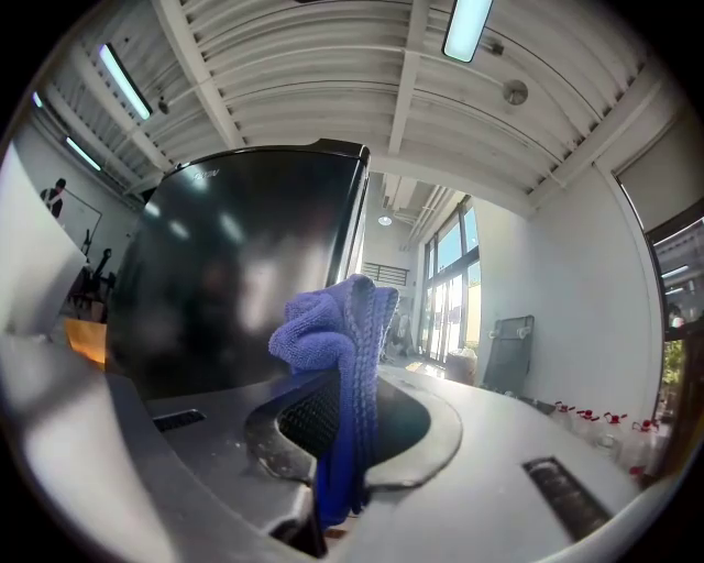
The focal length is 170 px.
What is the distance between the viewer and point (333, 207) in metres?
0.142

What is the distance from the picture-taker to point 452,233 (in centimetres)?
450.9

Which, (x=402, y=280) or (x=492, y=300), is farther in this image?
(x=402, y=280)

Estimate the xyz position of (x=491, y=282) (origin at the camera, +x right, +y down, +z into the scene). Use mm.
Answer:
(2218, -23, 2341)

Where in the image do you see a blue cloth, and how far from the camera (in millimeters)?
(337, 324), 100 millimeters

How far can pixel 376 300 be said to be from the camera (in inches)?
4.00

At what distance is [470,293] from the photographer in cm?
337.3

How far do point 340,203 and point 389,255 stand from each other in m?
6.275

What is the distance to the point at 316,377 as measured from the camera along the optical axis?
8.3cm

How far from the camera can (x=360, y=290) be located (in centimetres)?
10.2

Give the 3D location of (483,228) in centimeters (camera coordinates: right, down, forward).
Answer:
(238.0, -104.8, 263.5)

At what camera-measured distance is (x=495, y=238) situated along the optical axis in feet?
7.505

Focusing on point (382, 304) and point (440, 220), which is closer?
point (382, 304)

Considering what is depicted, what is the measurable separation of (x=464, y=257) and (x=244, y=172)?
4.450 metres

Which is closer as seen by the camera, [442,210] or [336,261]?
[336,261]

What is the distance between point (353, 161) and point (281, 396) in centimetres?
21.1

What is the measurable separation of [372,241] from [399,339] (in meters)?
3.661

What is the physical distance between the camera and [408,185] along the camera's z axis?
471.7 centimetres
